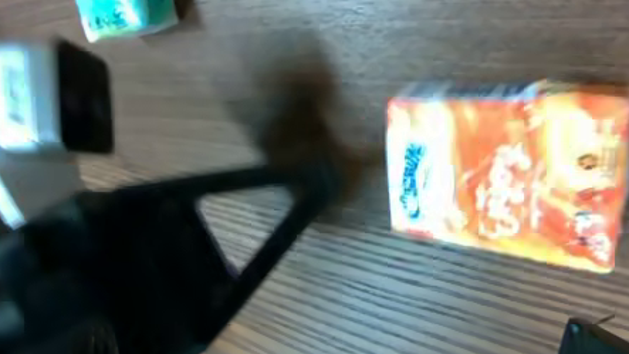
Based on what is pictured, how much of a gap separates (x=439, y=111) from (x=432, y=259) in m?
0.080

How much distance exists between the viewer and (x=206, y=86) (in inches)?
9.86

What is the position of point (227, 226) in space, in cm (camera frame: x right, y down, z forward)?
(-5.2, 3.0, 28.2)

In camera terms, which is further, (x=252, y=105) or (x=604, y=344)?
(x=252, y=105)

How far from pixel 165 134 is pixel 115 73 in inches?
2.13

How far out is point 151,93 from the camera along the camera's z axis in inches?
11.13

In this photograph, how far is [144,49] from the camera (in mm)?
273

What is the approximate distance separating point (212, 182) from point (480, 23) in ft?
0.361

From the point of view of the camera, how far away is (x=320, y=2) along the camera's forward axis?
0.190 m

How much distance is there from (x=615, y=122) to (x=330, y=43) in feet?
0.375

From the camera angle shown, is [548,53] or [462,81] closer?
[548,53]

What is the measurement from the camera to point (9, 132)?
0.552ft

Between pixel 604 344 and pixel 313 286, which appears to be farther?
pixel 313 286

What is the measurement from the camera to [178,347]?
157 mm

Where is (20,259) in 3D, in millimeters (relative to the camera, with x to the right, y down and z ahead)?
(-87, 24, 141)

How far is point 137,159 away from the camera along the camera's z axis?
0.319 metres

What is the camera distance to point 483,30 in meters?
0.155

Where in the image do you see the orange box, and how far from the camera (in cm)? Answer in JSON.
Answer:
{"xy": [511, 192], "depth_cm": 13.7}
